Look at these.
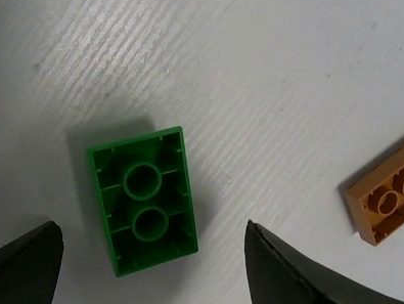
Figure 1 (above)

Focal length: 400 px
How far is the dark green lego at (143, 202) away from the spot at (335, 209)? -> Close to 4.2 inches.
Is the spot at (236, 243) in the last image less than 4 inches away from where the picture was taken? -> Nope
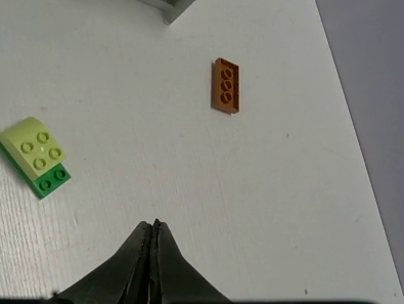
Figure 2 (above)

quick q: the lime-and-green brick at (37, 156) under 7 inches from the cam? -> Nope
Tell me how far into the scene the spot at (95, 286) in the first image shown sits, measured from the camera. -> Estimated at 6.2 inches.
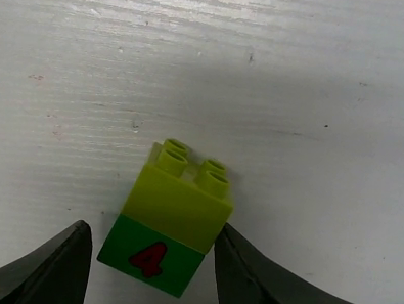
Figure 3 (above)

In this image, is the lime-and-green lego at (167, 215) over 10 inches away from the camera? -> Nope
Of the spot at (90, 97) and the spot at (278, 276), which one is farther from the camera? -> The spot at (90, 97) is deeper.
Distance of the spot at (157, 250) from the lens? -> Roughly 4.8 inches from the viewpoint.
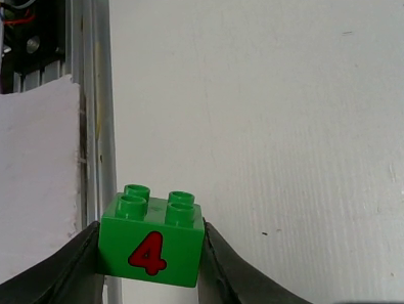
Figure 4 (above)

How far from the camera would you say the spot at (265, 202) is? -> Looks like 11.3 inches.
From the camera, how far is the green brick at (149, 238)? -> Estimated at 4.7 inches.
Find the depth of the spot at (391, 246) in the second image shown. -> 25.3 inches, roughly.
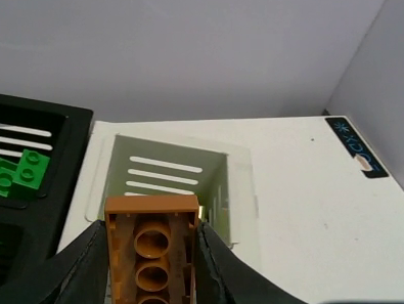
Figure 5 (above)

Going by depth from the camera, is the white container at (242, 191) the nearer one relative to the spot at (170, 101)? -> Yep
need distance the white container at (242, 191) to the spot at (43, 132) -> Straight line: 5.6 inches.
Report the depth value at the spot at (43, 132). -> Maybe 10.8 inches.
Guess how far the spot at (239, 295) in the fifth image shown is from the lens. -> It's 3.2 inches away.
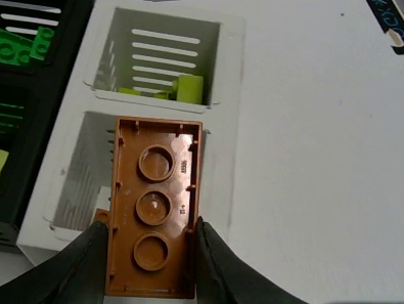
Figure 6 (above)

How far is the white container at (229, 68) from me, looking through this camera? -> That's 10.6 inches.
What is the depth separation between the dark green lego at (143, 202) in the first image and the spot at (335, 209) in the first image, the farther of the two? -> Around 2.5 inches deeper.
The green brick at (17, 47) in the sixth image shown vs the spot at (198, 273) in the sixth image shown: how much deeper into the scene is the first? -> That's about 7.9 inches.
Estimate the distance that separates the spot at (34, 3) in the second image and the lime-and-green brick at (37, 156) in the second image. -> About 6.5 inches apart.
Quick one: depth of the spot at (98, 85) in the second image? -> Estimated at 15.9 inches.
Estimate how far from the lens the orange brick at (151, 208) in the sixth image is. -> Estimated at 5.6 inches.
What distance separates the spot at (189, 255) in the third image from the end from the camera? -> Maybe 4.7 inches.
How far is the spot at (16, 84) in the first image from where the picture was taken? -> Maybe 5.1 inches.
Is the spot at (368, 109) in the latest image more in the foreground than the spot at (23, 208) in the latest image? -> Nope
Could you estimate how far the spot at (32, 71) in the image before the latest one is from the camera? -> 16.9 inches from the camera.
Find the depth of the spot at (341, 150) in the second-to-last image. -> Close to 20.5 inches.
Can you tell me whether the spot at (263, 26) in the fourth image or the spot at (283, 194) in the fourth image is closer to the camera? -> The spot at (283, 194) in the fourth image is the nearer one.
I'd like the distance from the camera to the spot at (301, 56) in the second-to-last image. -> Depth: 21.0 inches.
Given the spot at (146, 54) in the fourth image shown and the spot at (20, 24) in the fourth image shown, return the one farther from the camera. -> The spot at (20, 24) in the fourth image shown, by depth.
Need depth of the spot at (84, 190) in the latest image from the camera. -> I'd estimate 10.3 inches.
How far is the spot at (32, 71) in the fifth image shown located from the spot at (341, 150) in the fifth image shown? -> 14.9 inches or so.
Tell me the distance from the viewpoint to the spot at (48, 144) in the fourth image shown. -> Depth: 15.5 inches.
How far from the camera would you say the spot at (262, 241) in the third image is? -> Roughly 6.5 inches from the viewpoint.
